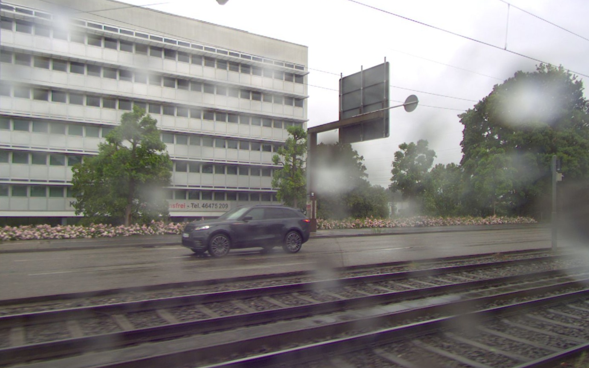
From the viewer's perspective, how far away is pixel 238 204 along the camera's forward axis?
57312 millimetres

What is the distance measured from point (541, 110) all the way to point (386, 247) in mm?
40685

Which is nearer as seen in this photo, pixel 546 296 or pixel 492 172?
pixel 546 296

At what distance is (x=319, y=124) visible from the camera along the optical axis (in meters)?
23.6

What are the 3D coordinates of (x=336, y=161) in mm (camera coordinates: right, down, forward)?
(4885, -2573, 50489)

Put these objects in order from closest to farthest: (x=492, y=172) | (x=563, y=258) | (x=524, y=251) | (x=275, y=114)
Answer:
(x=563, y=258) < (x=524, y=251) < (x=492, y=172) < (x=275, y=114)

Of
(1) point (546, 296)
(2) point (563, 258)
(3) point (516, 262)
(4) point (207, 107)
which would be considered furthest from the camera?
(4) point (207, 107)

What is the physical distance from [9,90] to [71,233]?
107 feet

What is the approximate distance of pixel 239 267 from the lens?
10.6 m

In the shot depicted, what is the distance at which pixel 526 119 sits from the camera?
44165 mm

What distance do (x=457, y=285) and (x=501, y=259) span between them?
15.0 ft

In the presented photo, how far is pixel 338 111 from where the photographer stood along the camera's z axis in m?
23.2

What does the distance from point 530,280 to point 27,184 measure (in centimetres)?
4763

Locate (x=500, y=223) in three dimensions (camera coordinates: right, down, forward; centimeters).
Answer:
(1544, 292, 3322)

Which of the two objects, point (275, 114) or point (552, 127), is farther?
point (275, 114)

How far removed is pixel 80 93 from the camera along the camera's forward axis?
151ft

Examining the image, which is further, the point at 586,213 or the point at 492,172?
the point at 586,213

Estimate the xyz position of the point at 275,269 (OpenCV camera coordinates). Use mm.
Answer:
(-439, 1870, 9449)

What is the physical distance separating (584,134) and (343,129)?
1395 inches

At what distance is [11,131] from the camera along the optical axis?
138 ft

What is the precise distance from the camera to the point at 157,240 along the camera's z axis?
17.6m

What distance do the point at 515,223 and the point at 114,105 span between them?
42578 mm

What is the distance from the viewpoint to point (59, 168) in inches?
1760
